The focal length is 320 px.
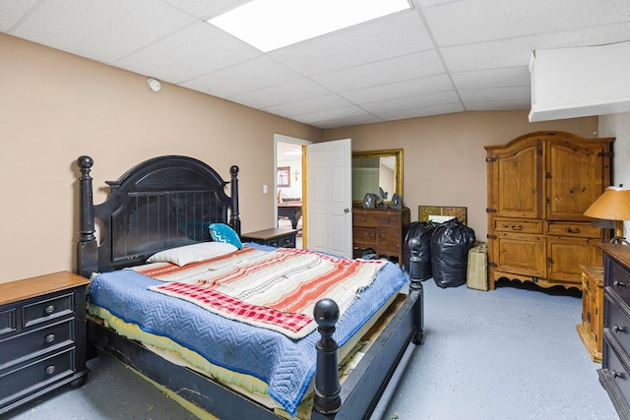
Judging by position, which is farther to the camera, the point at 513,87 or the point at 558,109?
the point at 513,87

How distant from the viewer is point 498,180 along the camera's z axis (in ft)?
12.2

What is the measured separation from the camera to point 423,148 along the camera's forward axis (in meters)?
4.79

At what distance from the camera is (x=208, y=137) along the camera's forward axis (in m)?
3.54

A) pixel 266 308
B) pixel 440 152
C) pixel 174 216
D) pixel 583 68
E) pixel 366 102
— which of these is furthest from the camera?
pixel 440 152

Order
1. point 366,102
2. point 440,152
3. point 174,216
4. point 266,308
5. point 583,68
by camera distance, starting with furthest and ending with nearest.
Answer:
point 440,152 > point 366,102 > point 174,216 > point 583,68 > point 266,308

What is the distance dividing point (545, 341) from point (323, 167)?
138 inches

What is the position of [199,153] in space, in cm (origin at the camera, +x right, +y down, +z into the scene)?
(-126, -61, 344)

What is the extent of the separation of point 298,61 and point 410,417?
2599 mm

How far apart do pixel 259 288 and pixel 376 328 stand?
79 centimetres

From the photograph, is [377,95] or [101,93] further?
[377,95]

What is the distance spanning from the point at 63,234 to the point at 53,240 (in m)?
0.07

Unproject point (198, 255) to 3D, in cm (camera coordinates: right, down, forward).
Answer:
(-105, 41, 285)

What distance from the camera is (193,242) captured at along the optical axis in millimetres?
3264

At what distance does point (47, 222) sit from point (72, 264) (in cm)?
37

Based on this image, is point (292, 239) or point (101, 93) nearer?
point (101, 93)

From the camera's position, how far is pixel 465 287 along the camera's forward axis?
3885mm

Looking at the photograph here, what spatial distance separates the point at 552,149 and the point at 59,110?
4.58 m

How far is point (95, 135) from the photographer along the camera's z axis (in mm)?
2586

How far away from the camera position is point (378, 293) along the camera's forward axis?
2107 mm

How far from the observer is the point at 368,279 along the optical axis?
7.04 ft

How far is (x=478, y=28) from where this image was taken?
2.05 meters

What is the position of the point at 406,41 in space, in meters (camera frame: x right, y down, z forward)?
(0.65, -1.20, 2.24)
